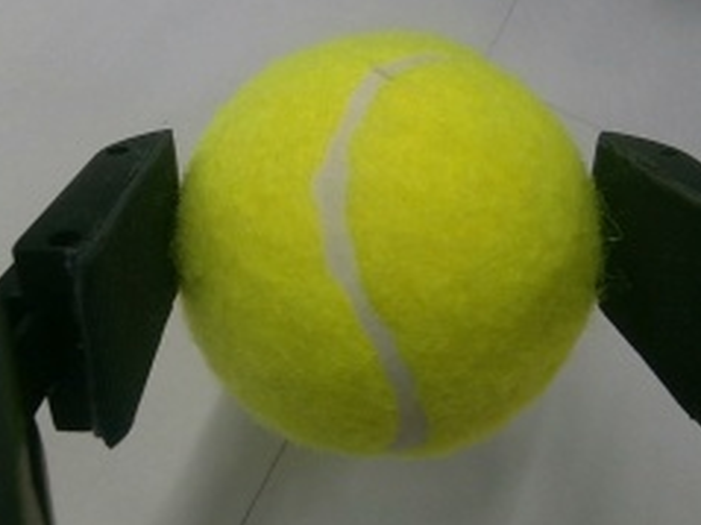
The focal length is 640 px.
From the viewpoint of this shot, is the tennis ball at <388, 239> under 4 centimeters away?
no
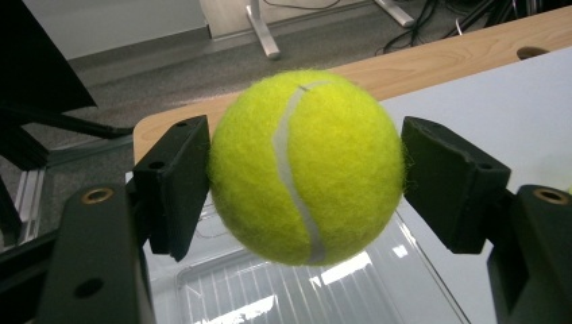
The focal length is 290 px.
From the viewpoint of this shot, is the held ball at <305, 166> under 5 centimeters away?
no
